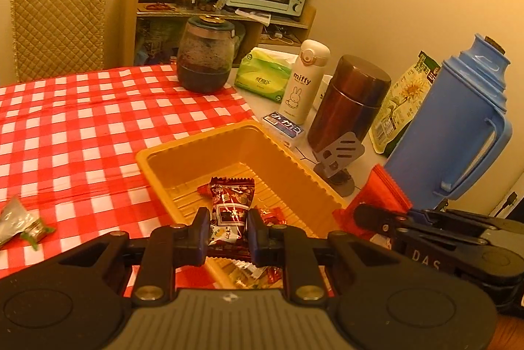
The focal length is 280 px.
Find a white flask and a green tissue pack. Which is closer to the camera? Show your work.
White flask: at (313, 56), depth ≈ 49.4 cm
Green tissue pack: at (264, 71), depth ≈ 64.7 cm
Comparison: 49.4 < 64.7
Closer to the camera: white flask
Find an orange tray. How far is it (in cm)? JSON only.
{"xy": [176, 168], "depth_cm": 38.4}
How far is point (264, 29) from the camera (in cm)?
123.4
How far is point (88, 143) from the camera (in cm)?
42.3
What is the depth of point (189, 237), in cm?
10.3
